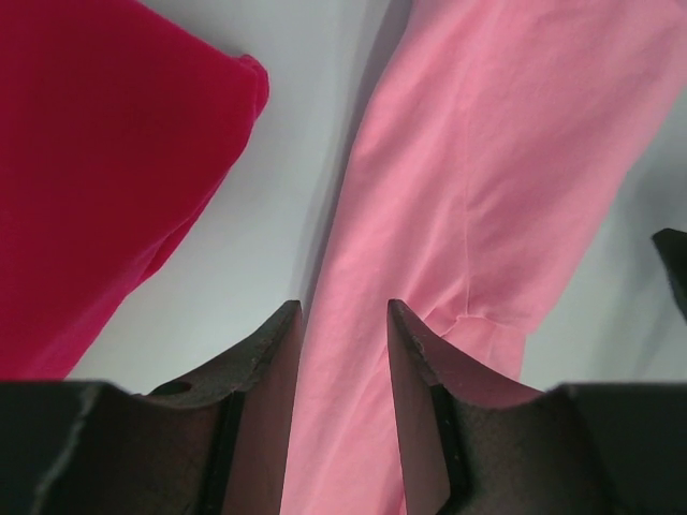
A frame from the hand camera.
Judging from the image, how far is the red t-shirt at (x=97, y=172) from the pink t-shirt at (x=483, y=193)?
approximately 188 mm

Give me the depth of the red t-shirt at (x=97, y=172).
approximately 134 mm

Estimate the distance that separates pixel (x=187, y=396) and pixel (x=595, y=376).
approximately 395 mm

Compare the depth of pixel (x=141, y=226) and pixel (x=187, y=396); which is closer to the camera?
pixel (x=187, y=396)

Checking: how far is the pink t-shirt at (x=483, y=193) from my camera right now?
approximately 237 mm

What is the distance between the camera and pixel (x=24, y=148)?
approximately 125 mm

